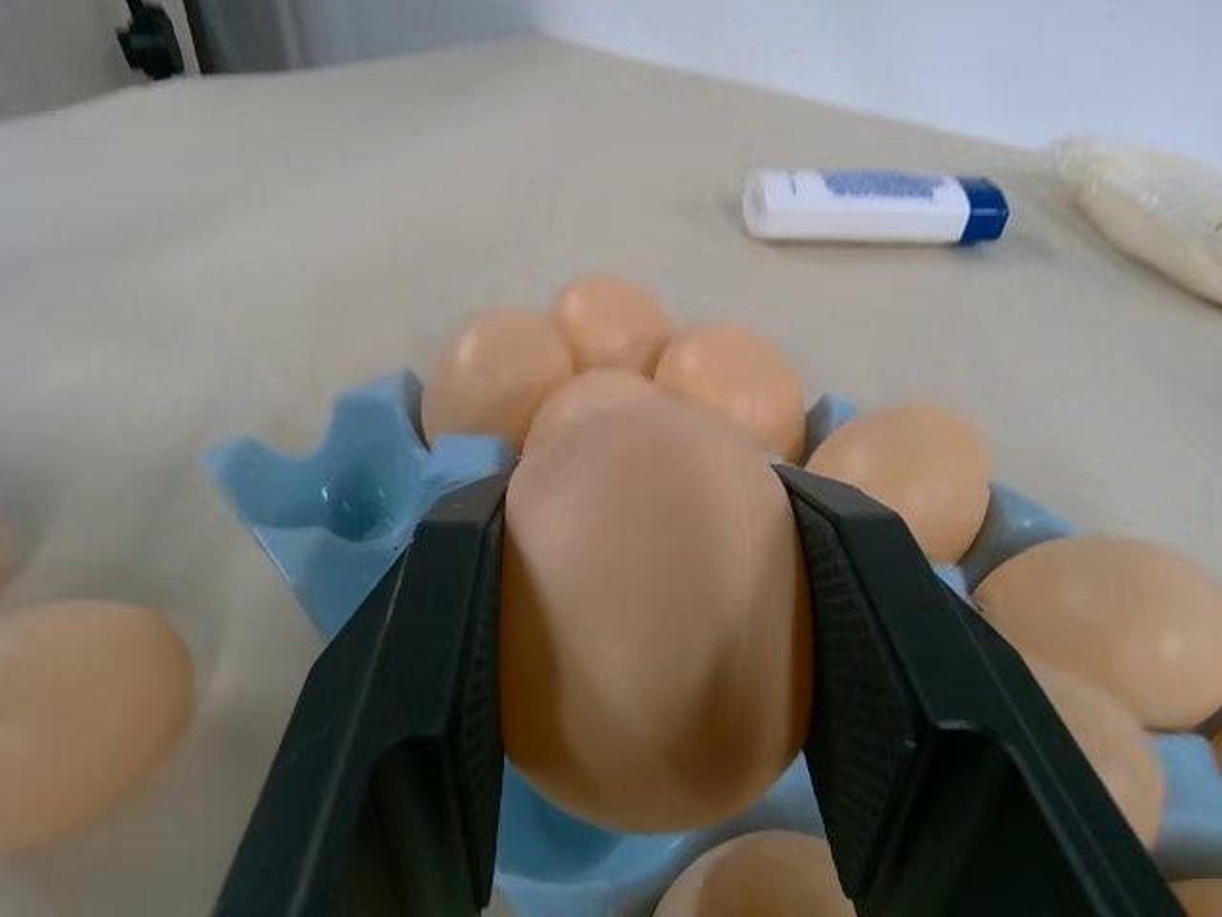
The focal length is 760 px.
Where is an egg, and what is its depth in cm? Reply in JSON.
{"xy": [96, 673], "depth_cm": 13.7}
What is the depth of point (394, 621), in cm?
6.4
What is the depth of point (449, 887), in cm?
6.3
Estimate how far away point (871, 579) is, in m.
0.067
